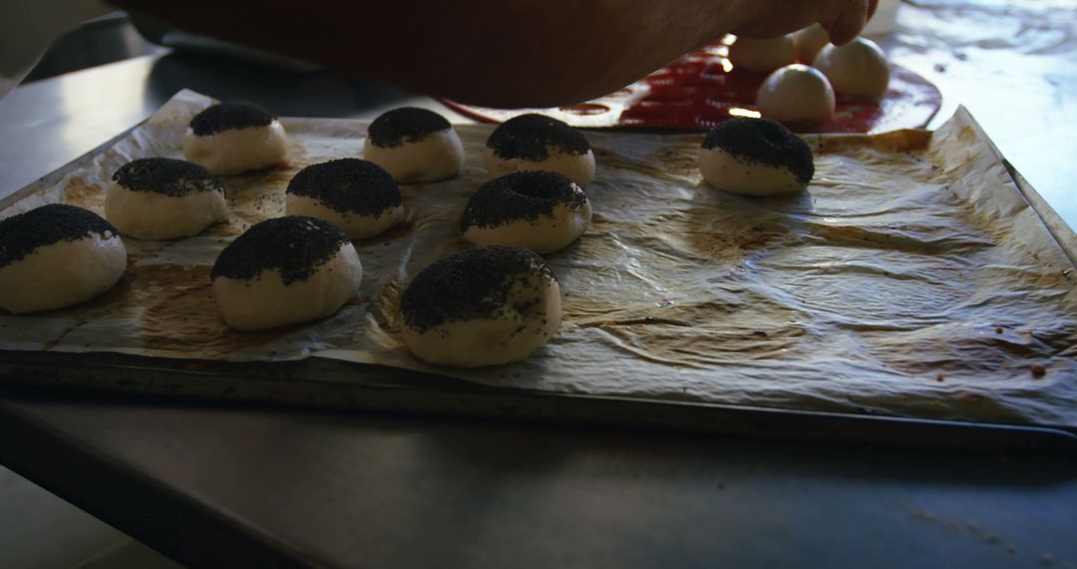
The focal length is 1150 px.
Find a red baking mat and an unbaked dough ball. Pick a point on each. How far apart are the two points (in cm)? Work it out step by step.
Red baking mat: at (724, 99), depth ~ 98.2 cm
Unbaked dough ball: at (482, 307), depth ~ 57.1 cm
Gap across the image ~ 25.2 cm
Depth gap = 98.2 - 57.1 = 41.1 cm
Total distance = sqrt(gap across the image**2 + depth gap**2) = sqrt(25.2**2 + 41.1**2) = 48.2 cm
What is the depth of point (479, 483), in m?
0.50
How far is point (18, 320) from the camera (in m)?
0.61
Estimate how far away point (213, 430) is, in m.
0.53
